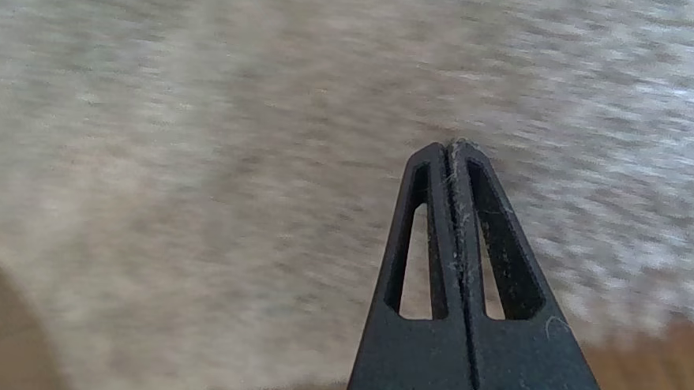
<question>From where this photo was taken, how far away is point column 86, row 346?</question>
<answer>251 millimeters.</answer>
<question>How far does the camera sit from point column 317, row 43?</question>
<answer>152 millimeters.</answer>
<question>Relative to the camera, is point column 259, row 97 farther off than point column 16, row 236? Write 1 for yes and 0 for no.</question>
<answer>0</answer>
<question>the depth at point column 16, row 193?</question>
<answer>237 millimeters.</answer>
